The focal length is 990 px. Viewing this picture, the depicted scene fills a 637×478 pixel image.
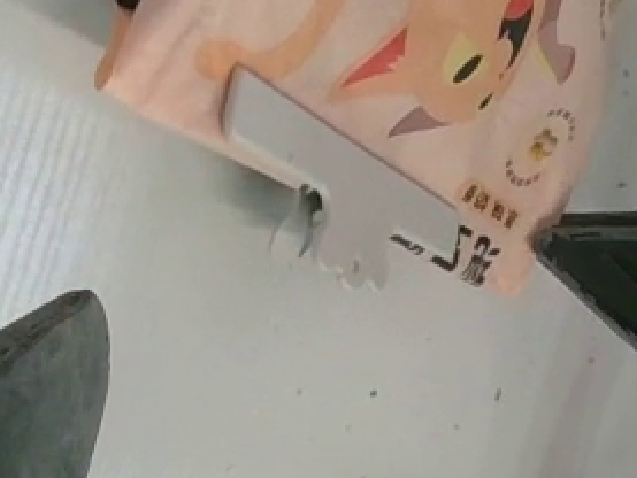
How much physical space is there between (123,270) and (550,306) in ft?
1.119

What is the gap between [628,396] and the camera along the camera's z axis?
30.15 inches

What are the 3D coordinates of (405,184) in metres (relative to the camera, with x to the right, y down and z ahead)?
(0.031, -0.019, 0.345)

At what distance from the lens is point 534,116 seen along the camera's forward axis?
38.9cm

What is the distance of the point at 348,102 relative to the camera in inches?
11.99

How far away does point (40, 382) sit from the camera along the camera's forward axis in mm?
125

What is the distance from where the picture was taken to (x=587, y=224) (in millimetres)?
463

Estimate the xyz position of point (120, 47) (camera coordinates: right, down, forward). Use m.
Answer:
(-0.048, -0.048, 0.247)

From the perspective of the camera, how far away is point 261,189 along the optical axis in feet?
1.095

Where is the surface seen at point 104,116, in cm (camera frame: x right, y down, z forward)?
(-5.7, -3.4, 27.3)

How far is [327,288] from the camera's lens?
0.383 metres

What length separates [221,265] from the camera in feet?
1.082

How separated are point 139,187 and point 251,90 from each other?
4.7 cm

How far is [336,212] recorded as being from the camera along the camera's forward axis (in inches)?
12.58
